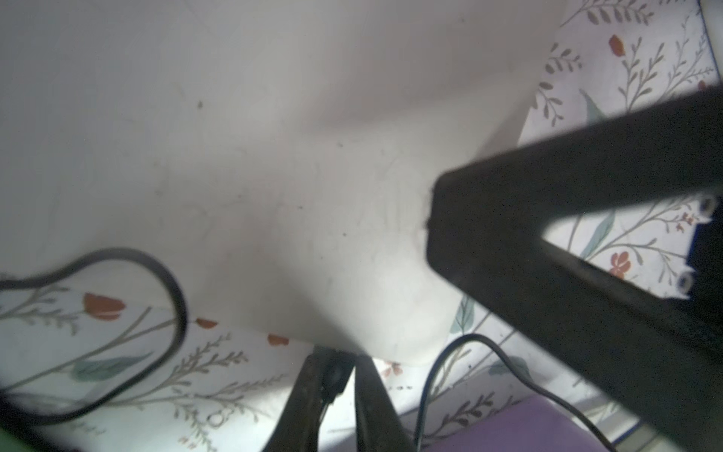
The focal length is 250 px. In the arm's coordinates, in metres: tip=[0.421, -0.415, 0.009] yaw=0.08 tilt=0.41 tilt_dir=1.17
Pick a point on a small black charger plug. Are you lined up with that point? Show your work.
Small black charger plug: pixel (333, 374)
Spot straight below the gripper: (345, 367)
Gap right in the picture: about -0.006 m
Gap up in the picture: about 0.003 m
Picture right, in the arm's axes = (cos(yaw), sin(yaw)) = (cos(0.08), sin(0.08)) = (0.997, 0.080)
Picture up, in the arm's axes = (-sin(yaw), cos(yaw)) = (-0.080, 0.997)
Move = gap right * picture right + gap up * picture up = -0.006 * (0.997, 0.080) + 0.003 * (-0.080, 0.997) = (-0.006, 0.003) m
New position = tip + move = (0.421, -0.415) + (-0.006, 0.003) = (0.415, -0.412) m
Distance to move = sqrt((-0.006)^2 + 0.003^2) = 0.007 m
Lined up (within 0.02 m)? 0.007 < 0.02, so yes
